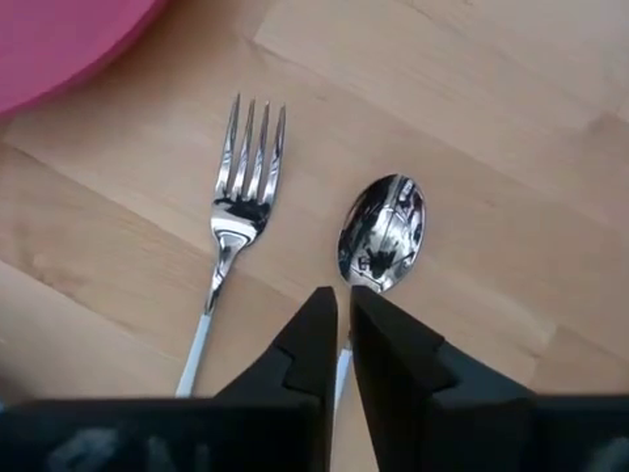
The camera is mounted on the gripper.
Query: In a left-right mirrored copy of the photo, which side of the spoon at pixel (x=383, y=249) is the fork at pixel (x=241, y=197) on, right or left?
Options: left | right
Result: right
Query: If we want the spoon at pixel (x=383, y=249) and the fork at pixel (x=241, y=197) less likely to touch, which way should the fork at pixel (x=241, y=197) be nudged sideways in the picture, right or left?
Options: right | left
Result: left
